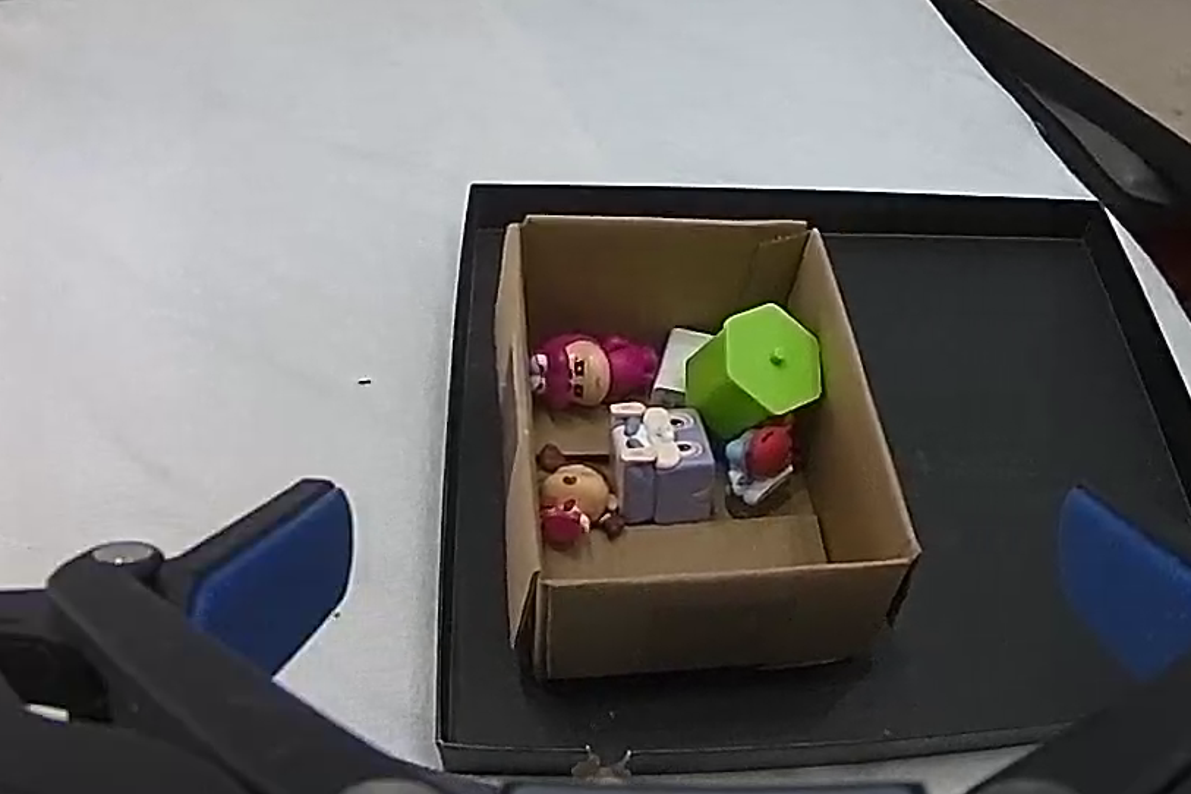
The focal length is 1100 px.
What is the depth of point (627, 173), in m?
0.749
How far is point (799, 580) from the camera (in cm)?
42.3
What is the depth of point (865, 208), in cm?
70.0
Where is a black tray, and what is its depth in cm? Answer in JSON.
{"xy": [1015, 362], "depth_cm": 65.3}
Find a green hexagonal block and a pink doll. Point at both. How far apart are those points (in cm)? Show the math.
Green hexagonal block: pixel (758, 368), depth: about 52.3 cm
Pink doll: pixel (583, 368), depth: about 55.1 cm
Gap in the image plane: about 8.7 cm
Depth gap = 55.1 - 52.3 = 2.8 cm
Total distance = sqrt(gap in the image plane^2 + depth gap^2) = sqrt(8.7^2 + 2.8^2) = 9.1 cm
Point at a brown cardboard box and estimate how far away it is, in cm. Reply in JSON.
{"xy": [725, 608], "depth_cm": 43.1}
